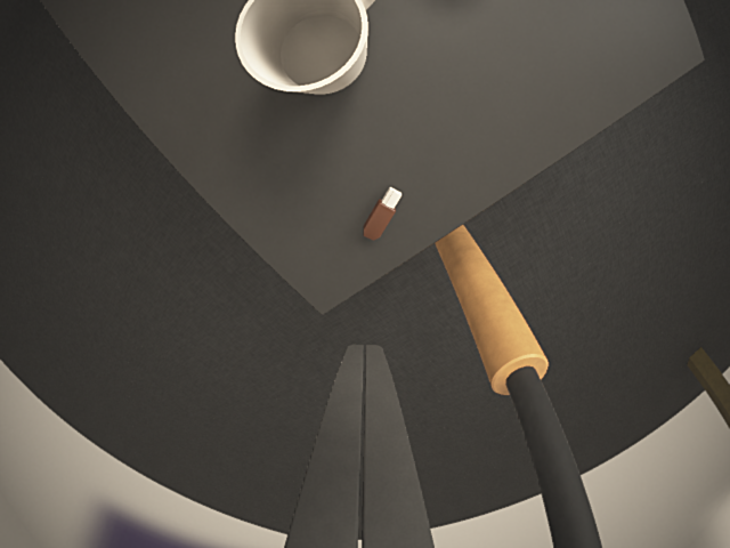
How far off is the mug at x=303, y=42 from whoever took this picture? Reply in plain English. Answer: Maybe 7.8 inches.
Depth check: which is nearer the camera, the plug at x=381, y=215 or point x=280, y=11? Reply in plain English. Answer: Closer: point x=280, y=11
Tell me the distance between the plug at x=381, y=215 and the mug at x=303, y=42. Reply in plain English. Answer: About 6.5 inches apart.
depth of point x=165, y=204
Reply in plain English. Answer: It's roughly 35.4 inches from the lens.
What's the distance from my viewpoint to point x=160, y=160? Reply in plain English. Answer: Approximately 32.1 inches.
How much farther from the camera is point x=102, y=224 than point x=446, y=103? Reply in plain English. Answer: My estimate is 27.3 inches.
What's the spatial distance between point x=280, y=11 and point x=446, y=103? Reply in plain English. Answer: 6.0 inches
